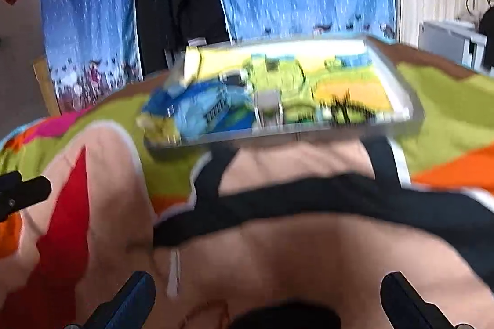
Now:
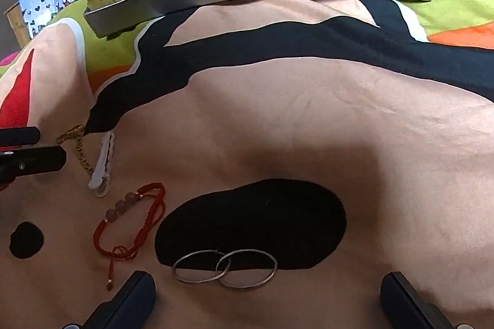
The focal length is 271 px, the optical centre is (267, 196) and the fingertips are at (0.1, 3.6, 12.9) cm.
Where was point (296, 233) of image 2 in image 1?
out of view
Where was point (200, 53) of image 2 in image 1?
[245, 203]
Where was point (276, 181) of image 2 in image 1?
[299, 302]
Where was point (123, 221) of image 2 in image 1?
[199, 322]
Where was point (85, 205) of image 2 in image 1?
[165, 306]
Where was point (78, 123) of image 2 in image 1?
[143, 236]
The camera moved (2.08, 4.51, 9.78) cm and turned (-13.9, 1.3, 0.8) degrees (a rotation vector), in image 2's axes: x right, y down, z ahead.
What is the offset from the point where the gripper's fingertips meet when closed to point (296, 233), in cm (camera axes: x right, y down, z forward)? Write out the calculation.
Match in image 1: out of view, so can't triangulate
Estimated depth ~ 13.0 cm
Right of the camera = (x - centre x) * depth / focal length = (296 - 267) * 13.0 / 271 = 1.4 cm
Down from the camera = (y - centre y) * depth / focal length = (233 - 196) * 13.0 / 271 = 1.8 cm
From the fingertips = (right, down, depth) - fingertips = (1.4, 1.8, 13.0) - (0.1, 3.6, 12.9) = (1.3, -1.8, 0.1) cm
Between the fingers? maybe
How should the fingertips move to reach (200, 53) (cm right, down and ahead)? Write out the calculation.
Match in image 1: (245, 203)
Lens distortion: too large to triangulate
Estimated depth ~ 17.3 cm
Right of the camera ~ -4.9 cm
Down from the camera ~ -10.4 cm
From the fingertips = (right, down, depth) - fingertips = (-4.9, -10.4, 17.3) - (0.1, 3.6, 12.9) = (-5.0, -14.0, 4.4) cm
Between the fingers? no
